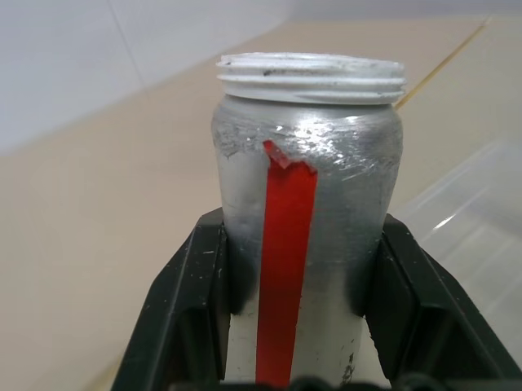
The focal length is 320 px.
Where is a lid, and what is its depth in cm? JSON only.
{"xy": [302, 77], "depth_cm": 5.9}
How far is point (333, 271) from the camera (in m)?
0.068
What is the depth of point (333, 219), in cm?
6.3
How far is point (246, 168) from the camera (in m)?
0.065
